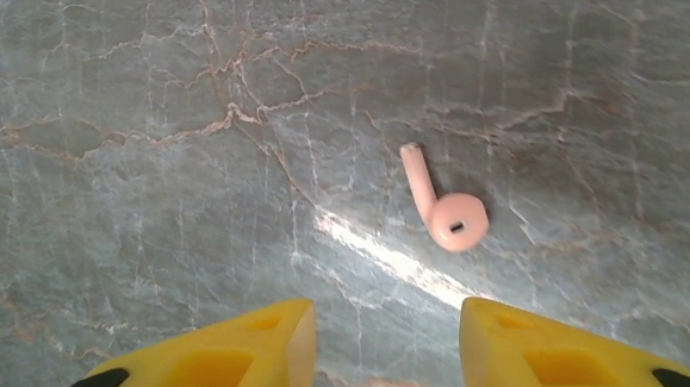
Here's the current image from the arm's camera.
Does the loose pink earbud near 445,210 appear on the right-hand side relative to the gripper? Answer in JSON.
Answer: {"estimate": true}
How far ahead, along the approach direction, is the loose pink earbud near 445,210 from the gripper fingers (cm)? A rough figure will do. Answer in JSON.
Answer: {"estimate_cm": 4}
